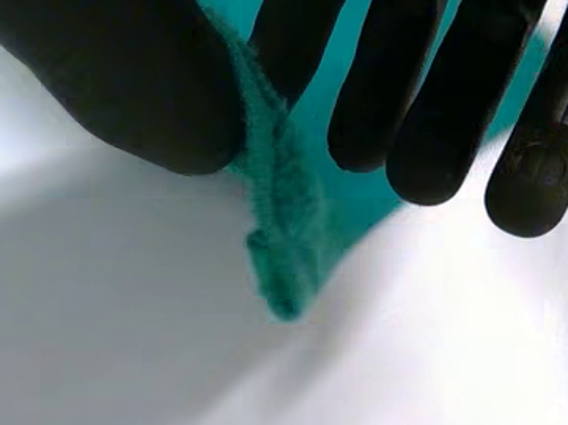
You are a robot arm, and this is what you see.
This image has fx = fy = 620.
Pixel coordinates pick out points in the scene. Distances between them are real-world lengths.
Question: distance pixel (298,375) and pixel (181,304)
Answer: 4.6 cm

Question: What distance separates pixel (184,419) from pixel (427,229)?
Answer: 14.9 cm

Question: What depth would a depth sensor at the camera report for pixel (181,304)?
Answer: 19.5 cm

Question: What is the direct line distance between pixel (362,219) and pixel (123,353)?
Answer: 11.3 cm

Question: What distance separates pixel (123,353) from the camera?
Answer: 17.8 cm

